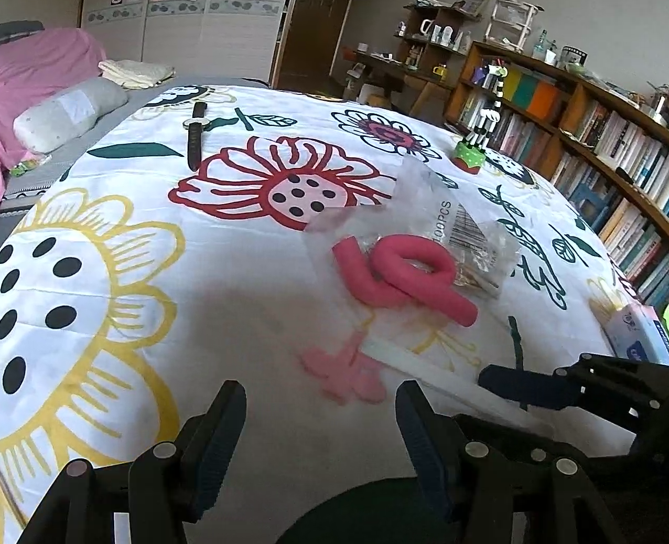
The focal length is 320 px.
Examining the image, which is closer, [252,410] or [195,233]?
[252,410]

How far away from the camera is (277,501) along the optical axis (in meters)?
0.101

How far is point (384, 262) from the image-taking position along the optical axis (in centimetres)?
17.2

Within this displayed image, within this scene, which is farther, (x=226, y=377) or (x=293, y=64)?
(x=293, y=64)

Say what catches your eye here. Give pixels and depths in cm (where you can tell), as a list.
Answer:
- black wristwatch (195, 135): 26.2 cm
- curled red-pink foam tube (404, 277): 17.1 cm
- long white foam stick (420, 361): 16.6 cm
- clear plastic bag (456, 237)
- tissue pack (641, 334)

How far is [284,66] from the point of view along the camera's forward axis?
370.9 cm

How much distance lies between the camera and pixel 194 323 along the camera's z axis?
147mm

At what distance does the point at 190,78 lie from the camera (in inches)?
70.15

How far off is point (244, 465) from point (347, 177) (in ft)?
0.807

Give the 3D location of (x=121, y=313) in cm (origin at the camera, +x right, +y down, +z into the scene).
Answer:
(-10.8, 1.9, 13.9)

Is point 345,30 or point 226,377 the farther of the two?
point 345,30

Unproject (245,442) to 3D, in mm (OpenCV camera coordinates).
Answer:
(-36, 69, 115)

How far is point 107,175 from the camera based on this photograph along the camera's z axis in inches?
8.53

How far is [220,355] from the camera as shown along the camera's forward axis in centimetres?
14.0

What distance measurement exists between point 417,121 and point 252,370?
0.509 metres

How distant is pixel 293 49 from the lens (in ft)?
12.520

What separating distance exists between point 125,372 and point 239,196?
152mm

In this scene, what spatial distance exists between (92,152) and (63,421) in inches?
10.51
